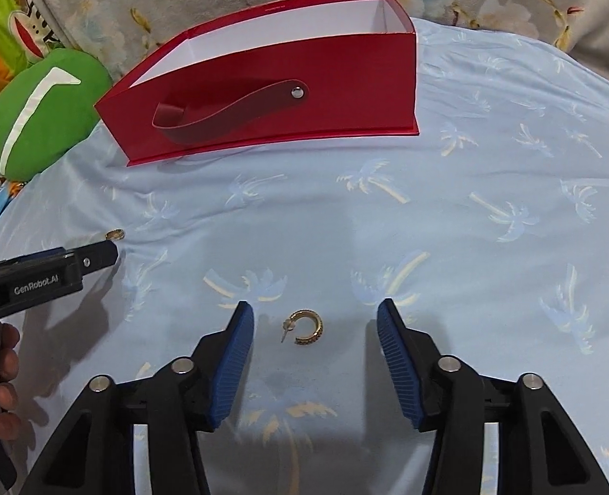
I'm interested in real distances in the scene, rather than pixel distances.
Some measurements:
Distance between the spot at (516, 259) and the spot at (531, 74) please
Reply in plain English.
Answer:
As the crow flies, the spot at (516, 259) to the spot at (531, 74) is 13.2 inches.
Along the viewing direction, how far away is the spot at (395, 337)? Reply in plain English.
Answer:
Along the camera's viewing axis, the spot at (395, 337) is 3.6 inches out.
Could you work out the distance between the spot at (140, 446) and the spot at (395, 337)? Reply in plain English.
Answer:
The vector from the spot at (140, 446) to the spot at (395, 337) has a length of 5.4 inches.
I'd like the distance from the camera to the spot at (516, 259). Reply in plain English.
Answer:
The z-distance from the camera to the spot at (516, 259) is 5.4 inches.
